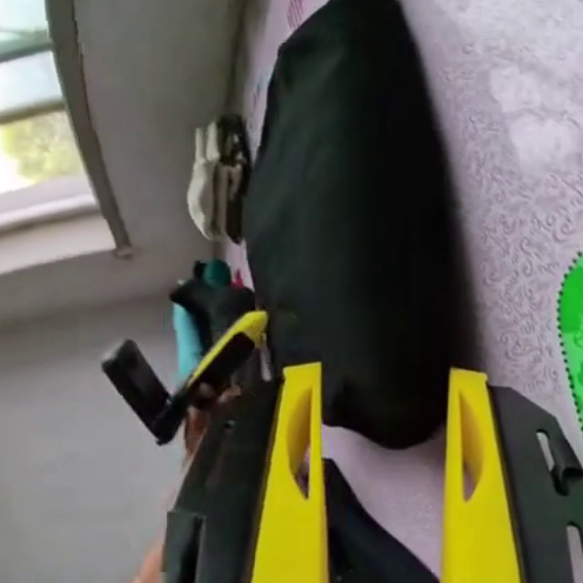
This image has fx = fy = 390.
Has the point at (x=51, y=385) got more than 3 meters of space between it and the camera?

no

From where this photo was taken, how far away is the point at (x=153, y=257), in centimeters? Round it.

198 centimeters

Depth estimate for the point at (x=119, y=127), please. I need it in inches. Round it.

47 inches

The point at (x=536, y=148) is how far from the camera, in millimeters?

159 millimeters

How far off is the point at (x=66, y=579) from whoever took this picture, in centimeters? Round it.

168 centimeters

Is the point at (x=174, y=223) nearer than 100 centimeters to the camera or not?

no

